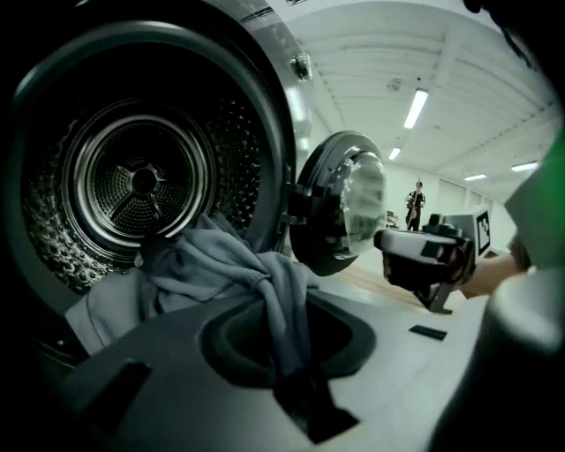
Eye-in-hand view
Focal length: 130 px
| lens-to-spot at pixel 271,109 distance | 17.5 centimetres |
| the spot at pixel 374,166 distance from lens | 32.9 centimetres |
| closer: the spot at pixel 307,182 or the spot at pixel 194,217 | the spot at pixel 307,182 |
